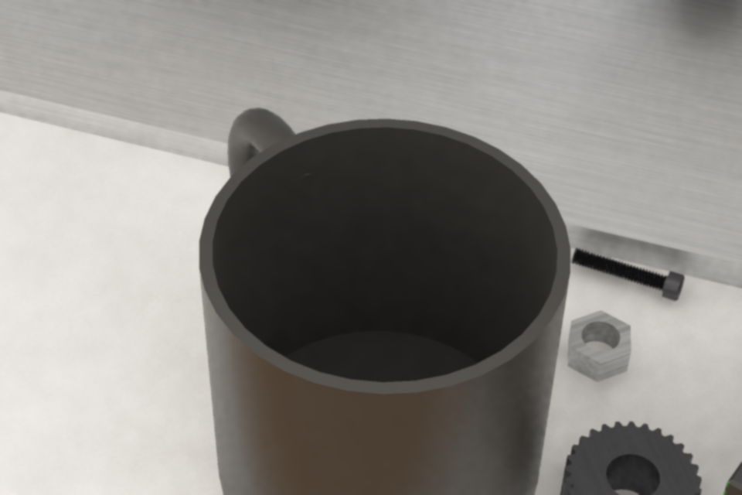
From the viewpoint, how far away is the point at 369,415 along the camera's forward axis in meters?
0.343

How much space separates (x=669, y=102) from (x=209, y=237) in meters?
0.191

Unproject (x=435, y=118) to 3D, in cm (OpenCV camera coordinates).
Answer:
(2.0, -3.9, 49.6)

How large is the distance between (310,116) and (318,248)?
8.8 cm

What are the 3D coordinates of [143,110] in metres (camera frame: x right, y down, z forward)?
(-0.069, -0.041, 0.497)

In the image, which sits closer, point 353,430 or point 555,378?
point 353,430

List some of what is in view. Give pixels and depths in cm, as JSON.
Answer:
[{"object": "mug", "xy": [379, 302], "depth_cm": 43.8}, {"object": "bolt", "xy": [631, 273], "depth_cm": 46.1}]

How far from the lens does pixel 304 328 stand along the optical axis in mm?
437

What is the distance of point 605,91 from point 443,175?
12.3 centimetres

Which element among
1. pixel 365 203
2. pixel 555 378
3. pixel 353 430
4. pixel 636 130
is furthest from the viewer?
pixel 636 130

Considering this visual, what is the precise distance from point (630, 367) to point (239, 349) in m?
0.137

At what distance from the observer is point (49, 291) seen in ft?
1.510

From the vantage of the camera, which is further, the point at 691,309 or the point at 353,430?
the point at 691,309

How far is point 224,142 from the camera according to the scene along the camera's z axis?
1.601 feet

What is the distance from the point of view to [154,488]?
0.416 meters

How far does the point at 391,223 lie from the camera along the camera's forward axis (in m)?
0.416

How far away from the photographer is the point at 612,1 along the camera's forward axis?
53.5cm

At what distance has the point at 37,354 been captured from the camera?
445 millimetres
